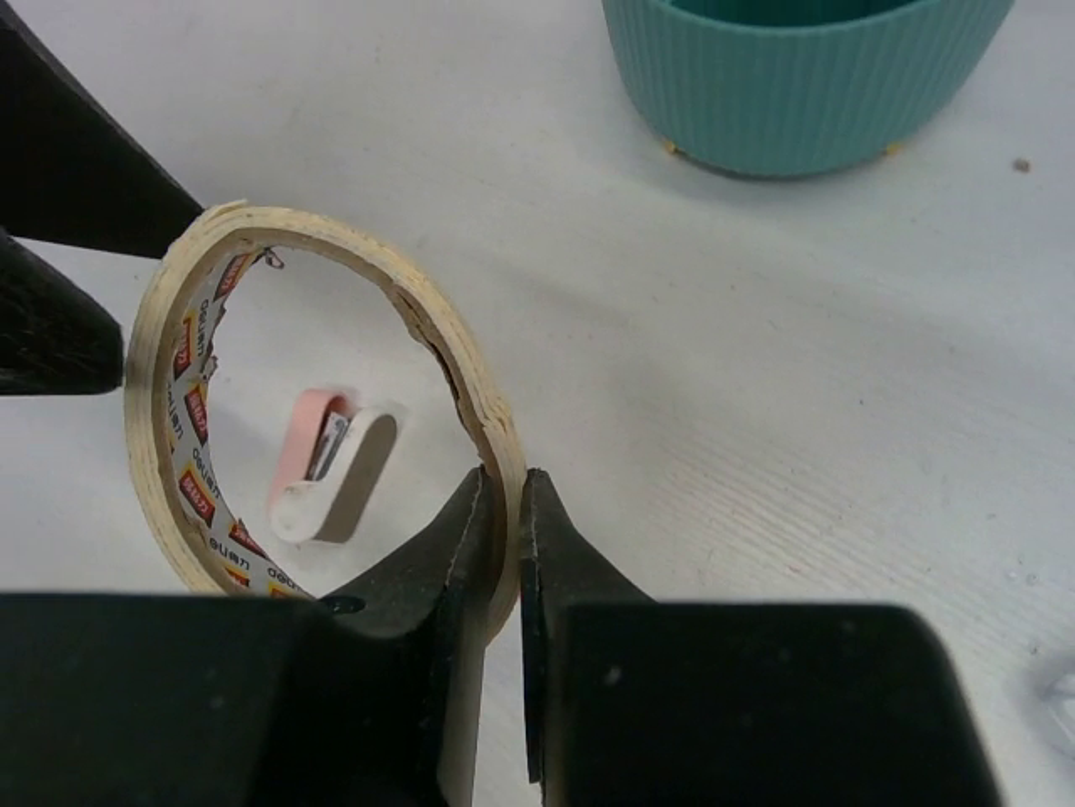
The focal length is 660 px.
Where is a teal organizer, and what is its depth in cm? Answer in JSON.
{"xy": [760, 88], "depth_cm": 21.1}
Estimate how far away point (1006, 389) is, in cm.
23.6
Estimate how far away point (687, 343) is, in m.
0.27
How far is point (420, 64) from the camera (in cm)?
34.6
